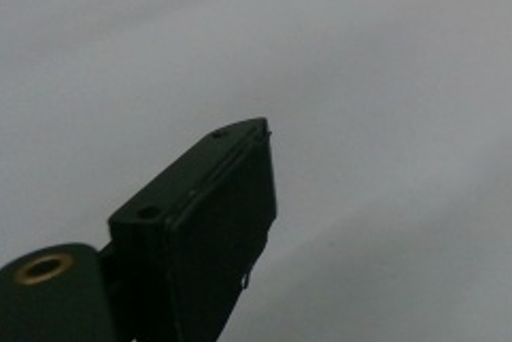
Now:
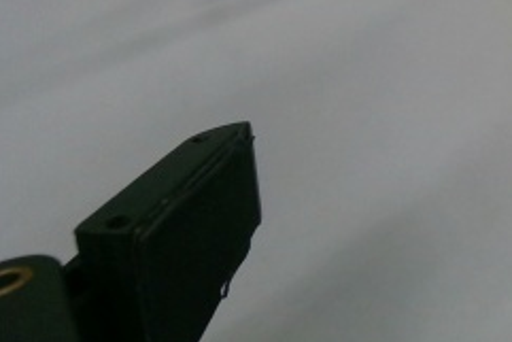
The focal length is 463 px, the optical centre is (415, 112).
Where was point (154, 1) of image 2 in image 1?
out of view
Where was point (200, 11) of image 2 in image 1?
out of view
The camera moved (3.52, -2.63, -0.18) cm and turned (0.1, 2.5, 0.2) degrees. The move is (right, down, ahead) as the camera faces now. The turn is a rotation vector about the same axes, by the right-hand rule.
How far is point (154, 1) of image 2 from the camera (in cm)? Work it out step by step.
Match in image 1: out of view, so can't triangulate
Depth ≈ 20.0 cm
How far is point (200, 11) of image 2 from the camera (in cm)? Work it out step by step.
Match in image 1: out of view, so can't triangulate
Depth ≈ 19.9 cm
